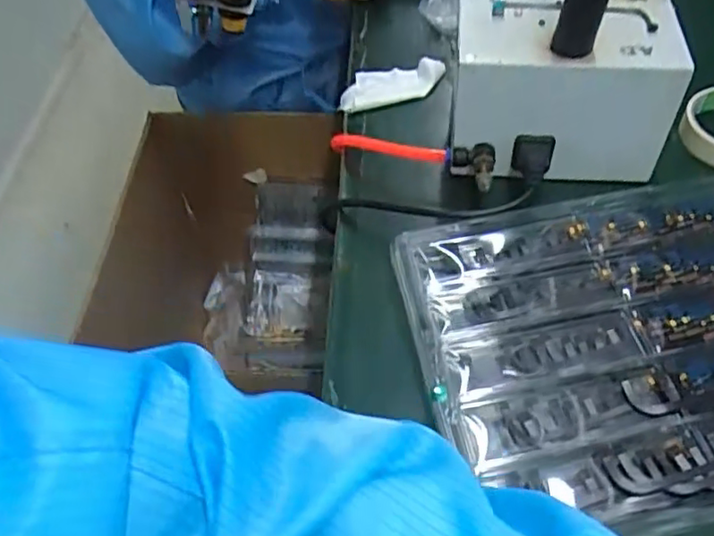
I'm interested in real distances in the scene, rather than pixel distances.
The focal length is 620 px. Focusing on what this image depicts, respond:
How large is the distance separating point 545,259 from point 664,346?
9.3cm

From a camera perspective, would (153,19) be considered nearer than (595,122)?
No

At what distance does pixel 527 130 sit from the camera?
45.8 centimetres

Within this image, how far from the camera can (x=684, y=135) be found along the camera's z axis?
0.506 metres

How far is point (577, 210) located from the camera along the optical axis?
1.416 feet

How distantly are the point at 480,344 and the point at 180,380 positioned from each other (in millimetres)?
204

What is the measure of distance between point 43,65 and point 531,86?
2.379ft

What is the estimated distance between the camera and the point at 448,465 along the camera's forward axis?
0.858 ft

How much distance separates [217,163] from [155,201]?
19.6 cm

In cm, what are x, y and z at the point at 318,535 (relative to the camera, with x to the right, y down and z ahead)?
(-1.4, 10.0, 22.9)

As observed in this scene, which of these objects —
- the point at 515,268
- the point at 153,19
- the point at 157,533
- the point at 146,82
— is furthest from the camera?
the point at 146,82

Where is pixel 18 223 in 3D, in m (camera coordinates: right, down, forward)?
(-0.621, -0.081, 1.176)

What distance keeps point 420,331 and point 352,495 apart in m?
0.155

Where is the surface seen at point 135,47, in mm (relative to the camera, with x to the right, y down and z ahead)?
(-259, -258, 749)

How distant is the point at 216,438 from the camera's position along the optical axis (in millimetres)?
232

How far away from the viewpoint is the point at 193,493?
23.0 cm

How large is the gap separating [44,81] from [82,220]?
29.9cm

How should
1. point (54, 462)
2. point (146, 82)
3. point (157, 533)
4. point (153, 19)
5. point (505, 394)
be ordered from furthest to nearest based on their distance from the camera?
point (146, 82) → point (153, 19) → point (505, 394) → point (157, 533) → point (54, 462)

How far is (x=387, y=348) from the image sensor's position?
1.586 ft

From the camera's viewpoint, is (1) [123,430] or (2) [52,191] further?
(2) [52,191]

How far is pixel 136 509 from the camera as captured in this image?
0.221 m

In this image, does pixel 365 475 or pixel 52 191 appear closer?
pixel 365 475

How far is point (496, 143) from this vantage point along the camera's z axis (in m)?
0.474
